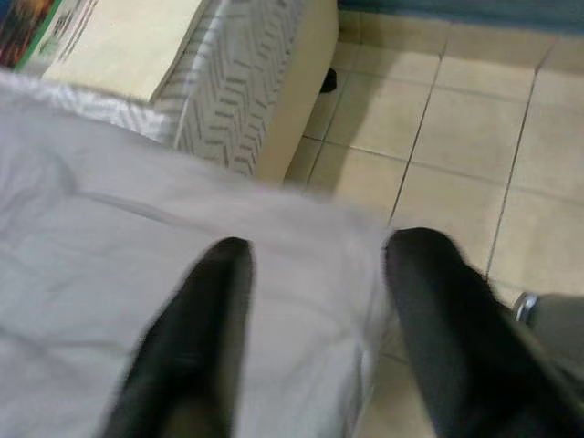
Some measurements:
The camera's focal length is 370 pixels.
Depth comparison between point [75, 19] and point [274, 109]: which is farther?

point [274, 109]

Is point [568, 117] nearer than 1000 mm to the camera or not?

yes

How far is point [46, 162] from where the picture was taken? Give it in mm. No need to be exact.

375 mm

